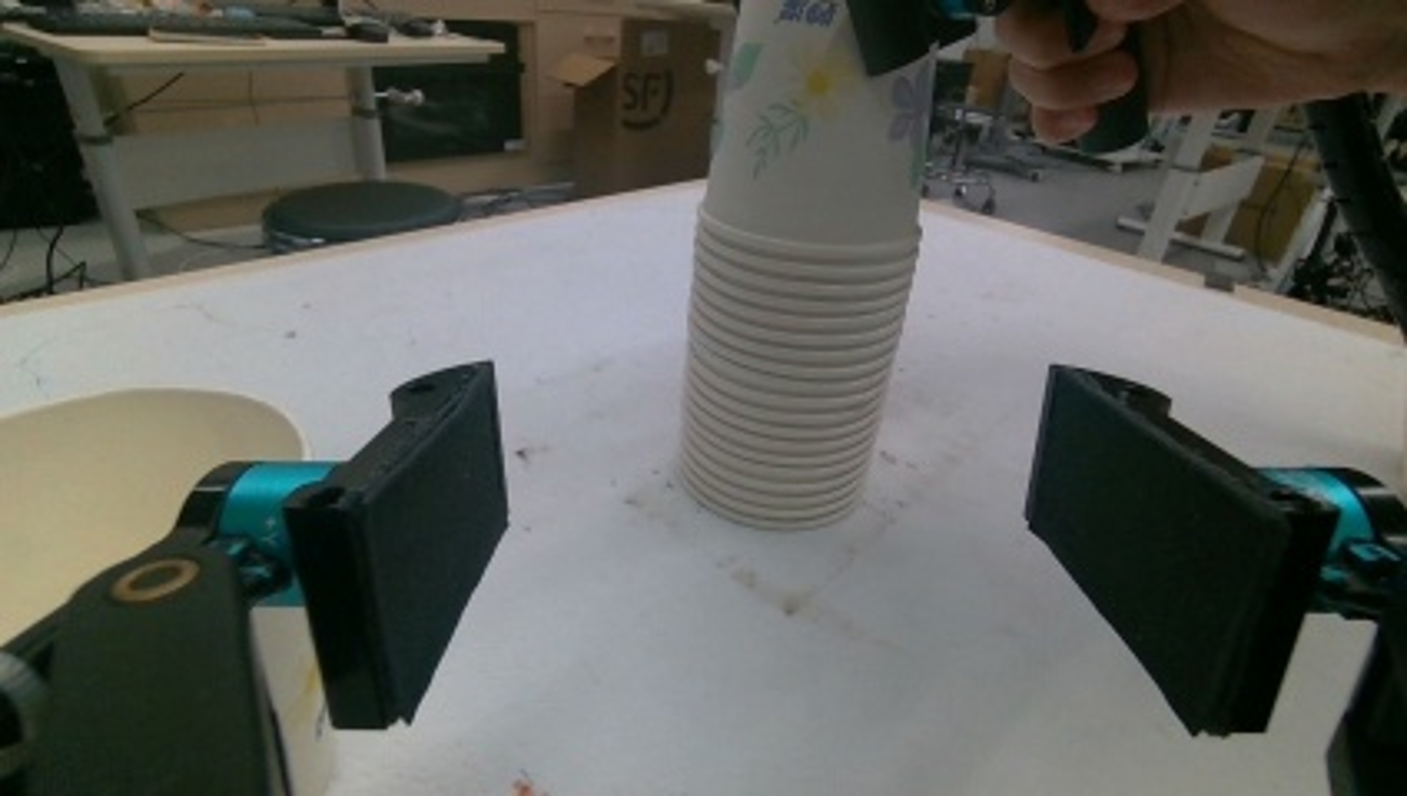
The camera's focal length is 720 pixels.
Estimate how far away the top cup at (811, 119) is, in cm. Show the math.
True size ≈ 5.7 cm
Edge pixels: (723, 106), (923, 137)
Size in the image = √((923 - 723)² + (137 - 106)²) = 202 px
Distance = focal length · true size / size in the image = 720 · 5.7 / 202 = 20.3 cm
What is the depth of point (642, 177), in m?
2.680
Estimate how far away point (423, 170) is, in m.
2.591
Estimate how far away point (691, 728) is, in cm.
18.1
